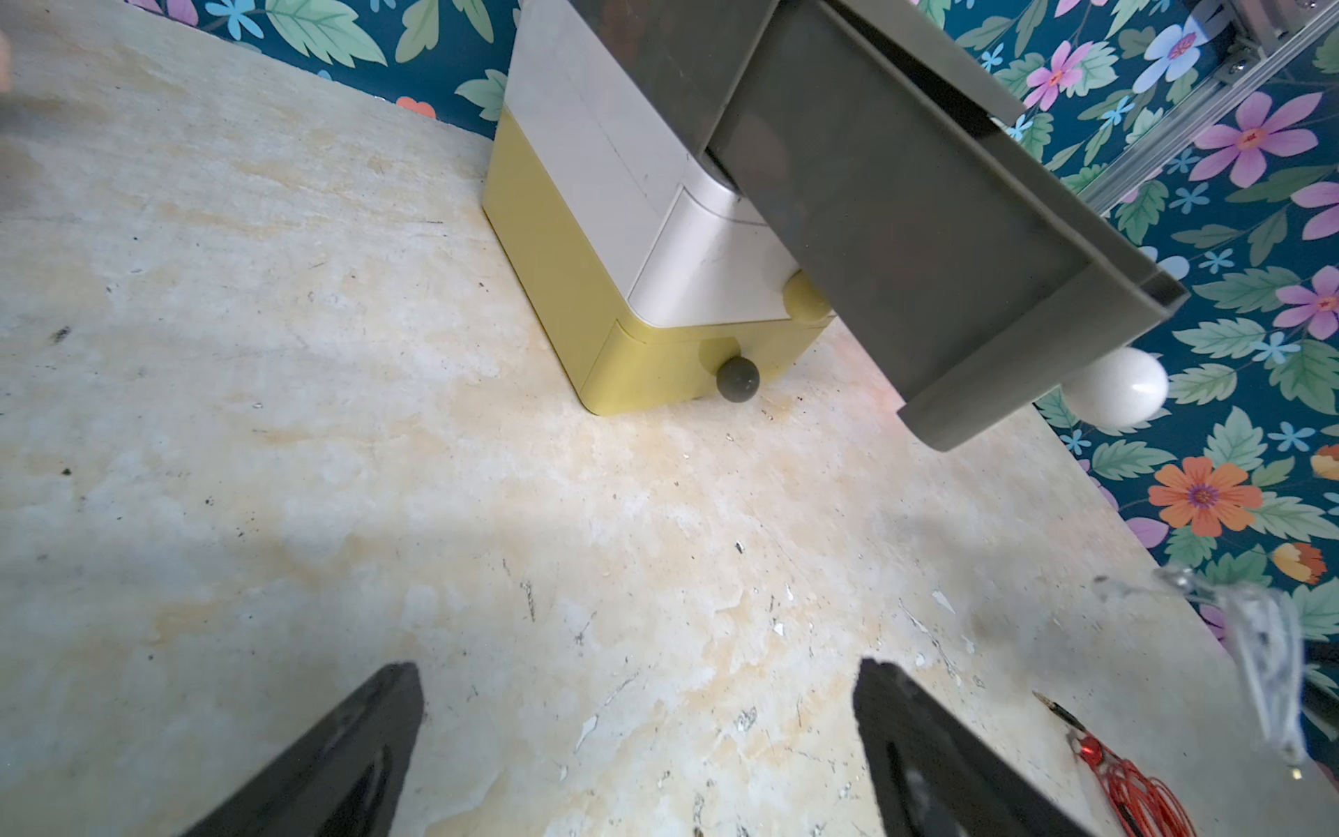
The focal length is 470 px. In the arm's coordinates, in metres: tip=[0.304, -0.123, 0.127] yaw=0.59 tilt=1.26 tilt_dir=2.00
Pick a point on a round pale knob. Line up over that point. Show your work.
Round pale knob: at (1113, 393)
Spot straight below the gripper: (512, 776)
Error right in the picture: about 0.162 m
Error up in the picture: about 0.095 m
Picture right, in the arm's axes = (cos(yaw), sin(yaw)) = (cos(0.59), sin(0.59)) = (0.831, 0.556)
Picture up, in the arm's axes = (-sin(yaw), cos(yaw)) = (-0.556, 0.831)
Move = error right * picture right + error up * picture up = 0.162 * (0.831, 0.556) + 0.095 * (-0.556, 0.831) = (0.082, 0.169) m
Goal = tip + move = (0.304, -0.123) + (0.082, 0.169) = (0.386, 0.046) m
Distance to move = sqrt(0.082^2 + 0.169^2) = 0.188 m
Lined up to begin with (within 0.02 m)? 0.188 >= 0.02, so no
